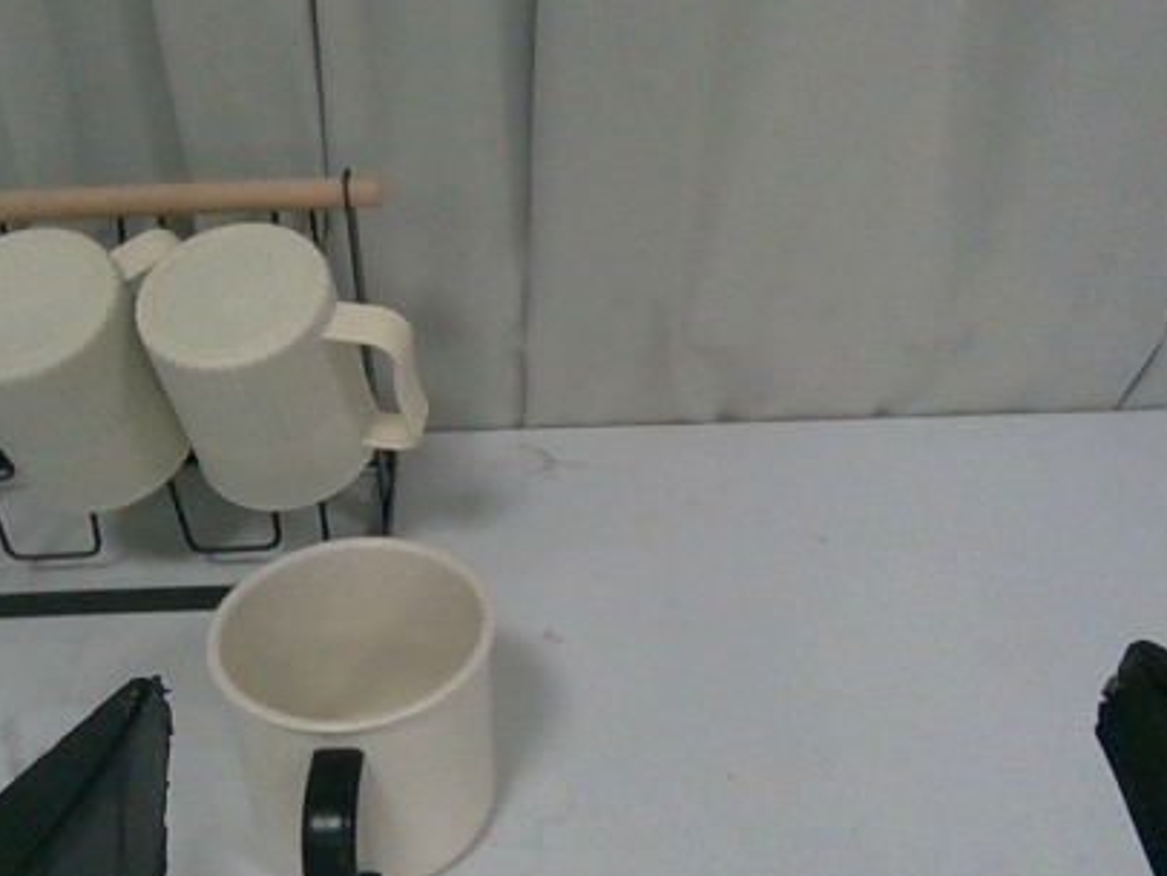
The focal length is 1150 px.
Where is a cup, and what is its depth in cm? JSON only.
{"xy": [354, 644], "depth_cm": 44.0}
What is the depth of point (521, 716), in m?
0.46
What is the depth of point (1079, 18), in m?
0.51
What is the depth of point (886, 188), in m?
0.56
